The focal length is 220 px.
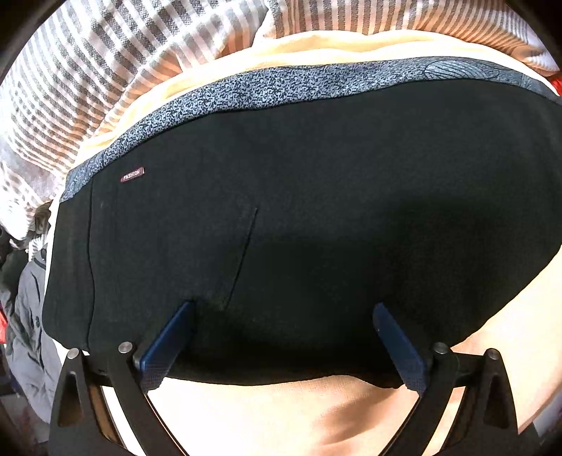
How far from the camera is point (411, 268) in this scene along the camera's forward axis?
0.389ft

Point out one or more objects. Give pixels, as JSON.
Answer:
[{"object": "bedsheet", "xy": [267, 417]}]

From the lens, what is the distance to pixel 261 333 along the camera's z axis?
0.125 m

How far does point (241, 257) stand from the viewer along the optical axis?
0.132m

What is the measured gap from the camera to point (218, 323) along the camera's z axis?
12.6 cm

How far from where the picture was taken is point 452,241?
11.5 cm

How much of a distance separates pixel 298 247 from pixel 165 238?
0.086 metres

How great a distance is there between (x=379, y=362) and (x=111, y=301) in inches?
7.98

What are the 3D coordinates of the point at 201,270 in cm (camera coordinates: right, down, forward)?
(-5.2, 2.0, 13.1)

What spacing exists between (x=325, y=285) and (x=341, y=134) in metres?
0.095

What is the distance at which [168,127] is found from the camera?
0.140 metres

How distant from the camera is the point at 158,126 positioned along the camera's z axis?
0.137 metres

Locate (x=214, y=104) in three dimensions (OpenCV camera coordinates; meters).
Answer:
(-0.052, -0.103, 0.135)

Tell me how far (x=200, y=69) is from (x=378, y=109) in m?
0.161

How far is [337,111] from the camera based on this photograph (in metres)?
0.126
